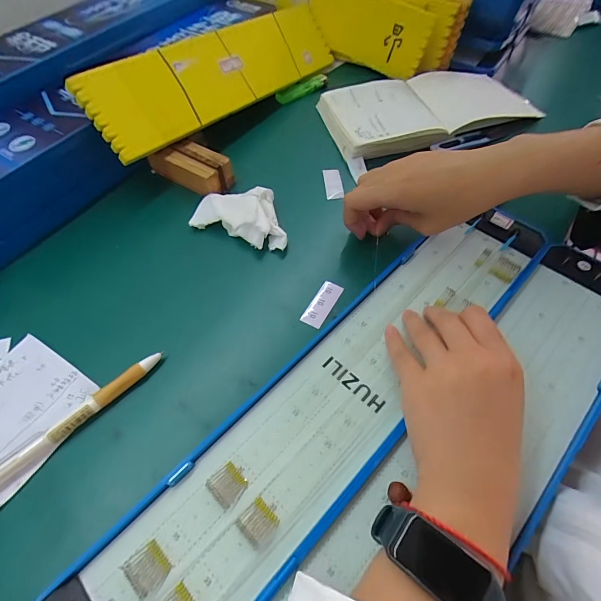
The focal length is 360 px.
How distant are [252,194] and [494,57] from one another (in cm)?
43.2

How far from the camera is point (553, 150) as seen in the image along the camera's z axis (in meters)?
0.268

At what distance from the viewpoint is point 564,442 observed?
240 mm

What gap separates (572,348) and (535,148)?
0.154m

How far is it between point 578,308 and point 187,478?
326 mm

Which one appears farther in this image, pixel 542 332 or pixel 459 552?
pixel 542 332

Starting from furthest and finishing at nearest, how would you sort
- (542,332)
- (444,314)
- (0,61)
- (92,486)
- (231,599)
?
1. (0,61)
2. (92,486)
3. (542,332)
4. (444,314)
5. (231,599)

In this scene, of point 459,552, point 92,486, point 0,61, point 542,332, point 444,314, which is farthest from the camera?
point 0,61

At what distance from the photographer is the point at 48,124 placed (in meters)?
0.348

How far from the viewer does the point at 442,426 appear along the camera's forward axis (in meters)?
0.199

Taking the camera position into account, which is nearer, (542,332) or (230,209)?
(542,332)

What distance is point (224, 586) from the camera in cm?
20.3

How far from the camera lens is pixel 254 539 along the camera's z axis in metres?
0.212

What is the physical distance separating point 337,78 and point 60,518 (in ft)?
1.941

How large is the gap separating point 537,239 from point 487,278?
0.066 metres

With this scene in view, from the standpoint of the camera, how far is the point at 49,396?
271mm

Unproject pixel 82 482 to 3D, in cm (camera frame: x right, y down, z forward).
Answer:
(-18.9, 15.8, 31.4)

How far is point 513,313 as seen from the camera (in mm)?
294

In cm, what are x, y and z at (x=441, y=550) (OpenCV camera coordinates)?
(6.6, 11.6, 16.8)

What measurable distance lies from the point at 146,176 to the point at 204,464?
0.324 metres

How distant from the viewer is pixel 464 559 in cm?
16.4

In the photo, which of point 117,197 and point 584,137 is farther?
point 117,197

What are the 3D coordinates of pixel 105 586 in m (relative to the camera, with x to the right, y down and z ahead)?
(-0.111, 0.162, 0.205)
